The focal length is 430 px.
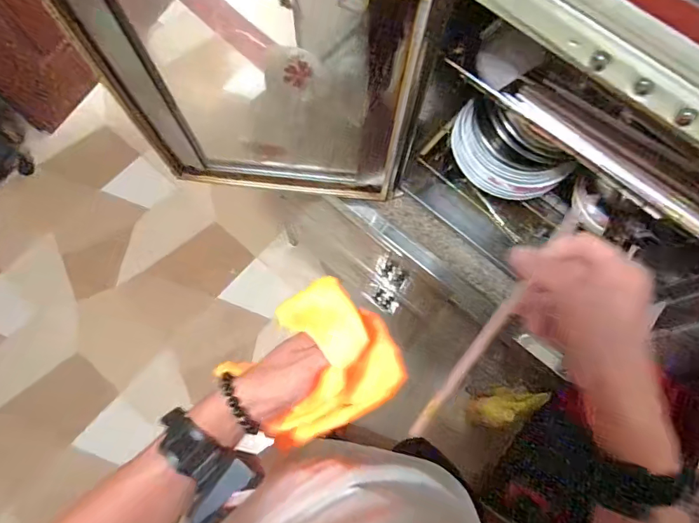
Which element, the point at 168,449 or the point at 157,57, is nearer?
the point at 168,449

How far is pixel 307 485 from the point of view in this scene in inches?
16.09

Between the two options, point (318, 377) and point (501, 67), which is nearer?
point (318, 377)

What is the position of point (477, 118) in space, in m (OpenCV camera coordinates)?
(0.199, -0.222, 0.671)

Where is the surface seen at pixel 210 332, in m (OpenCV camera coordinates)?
(-0.500, 0.254, 1.551)

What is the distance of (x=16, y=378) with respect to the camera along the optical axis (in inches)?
55.70

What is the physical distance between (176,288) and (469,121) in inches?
47.85

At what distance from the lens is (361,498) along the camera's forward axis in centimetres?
40.9

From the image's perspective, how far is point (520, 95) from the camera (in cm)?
54.9

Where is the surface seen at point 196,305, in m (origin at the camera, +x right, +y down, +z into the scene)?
(-0.546, 0.157, 1.539)

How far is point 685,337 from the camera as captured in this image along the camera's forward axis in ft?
2.788

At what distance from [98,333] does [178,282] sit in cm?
32.0

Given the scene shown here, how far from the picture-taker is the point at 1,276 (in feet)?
4.870

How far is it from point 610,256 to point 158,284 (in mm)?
1492

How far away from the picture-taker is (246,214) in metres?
1.539

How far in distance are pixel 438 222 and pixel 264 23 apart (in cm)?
138.7

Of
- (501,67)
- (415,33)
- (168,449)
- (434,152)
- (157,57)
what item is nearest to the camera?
(168,449)

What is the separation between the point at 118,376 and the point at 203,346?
0.308 metres

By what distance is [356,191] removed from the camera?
834 mm

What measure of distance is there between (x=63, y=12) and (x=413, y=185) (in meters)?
0.583

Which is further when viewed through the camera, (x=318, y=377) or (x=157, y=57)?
(x=157, y=57)

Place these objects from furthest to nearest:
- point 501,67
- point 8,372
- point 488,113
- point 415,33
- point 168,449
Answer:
point 8,372 > point 488,113 > point 501,67 > point 415,33 > point 168,449

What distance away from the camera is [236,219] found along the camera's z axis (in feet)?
5.056
